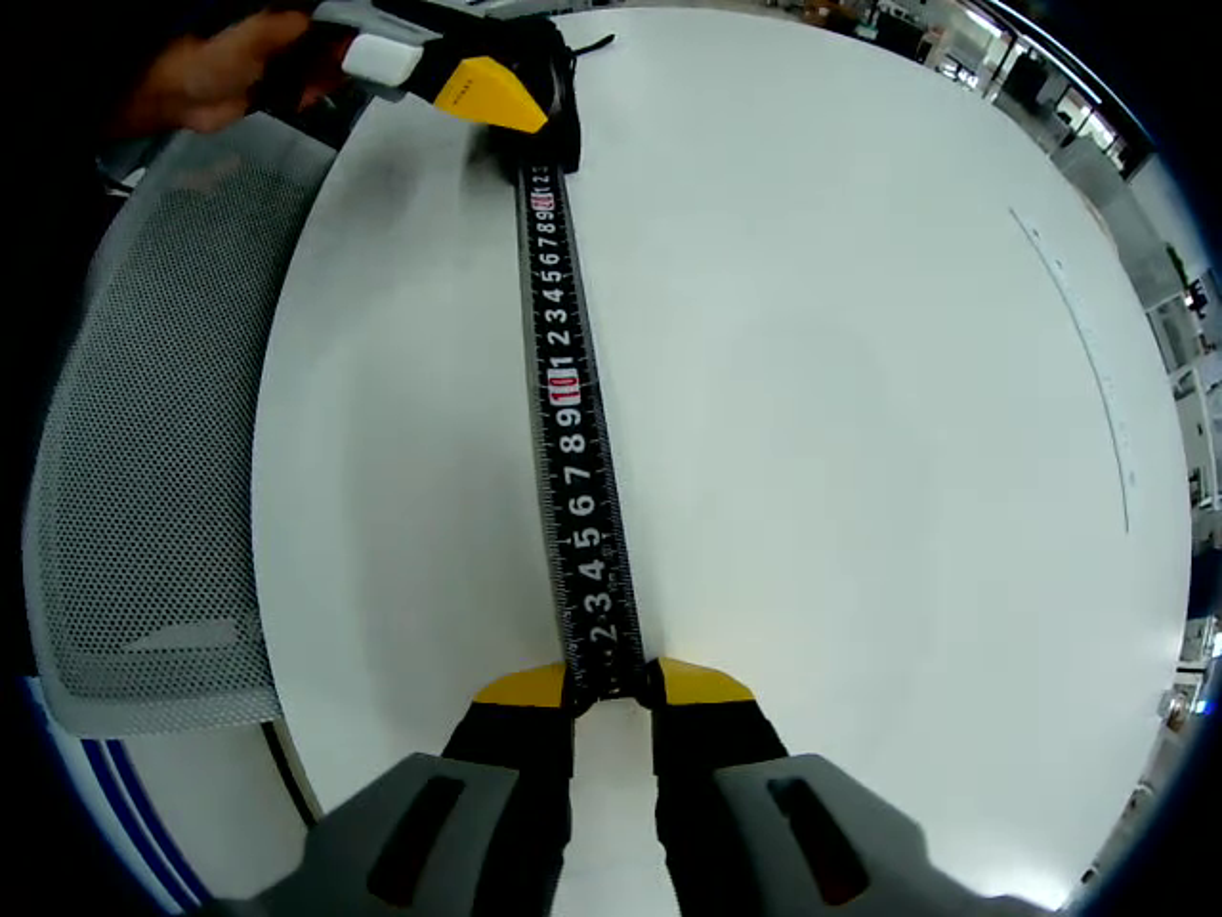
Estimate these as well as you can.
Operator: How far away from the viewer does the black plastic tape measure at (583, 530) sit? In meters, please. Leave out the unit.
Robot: 0.118
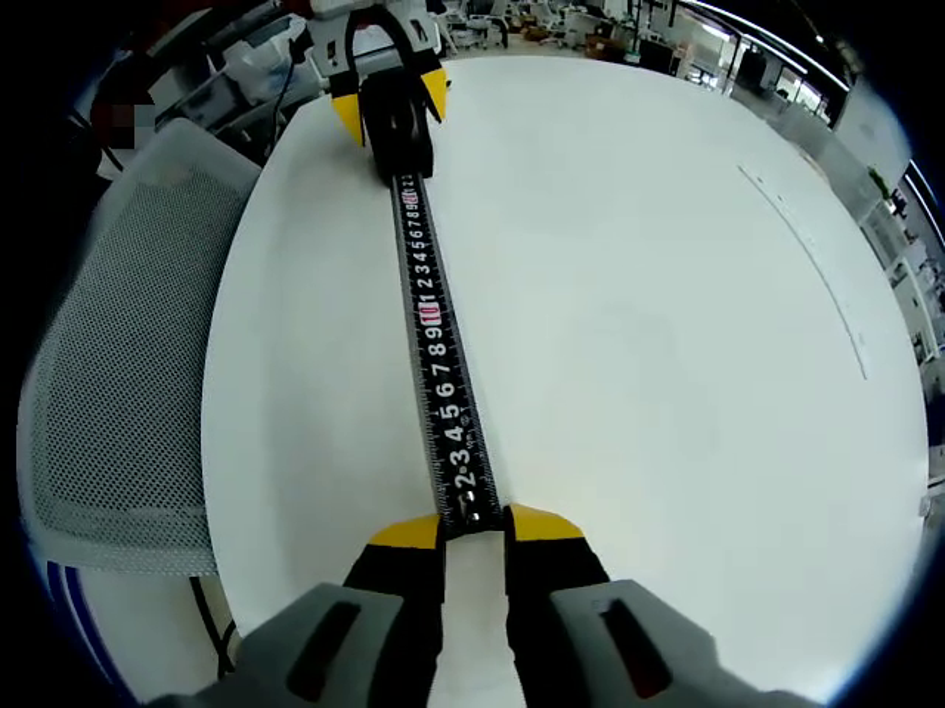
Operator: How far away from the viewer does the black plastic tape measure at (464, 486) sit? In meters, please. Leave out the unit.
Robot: 0.118
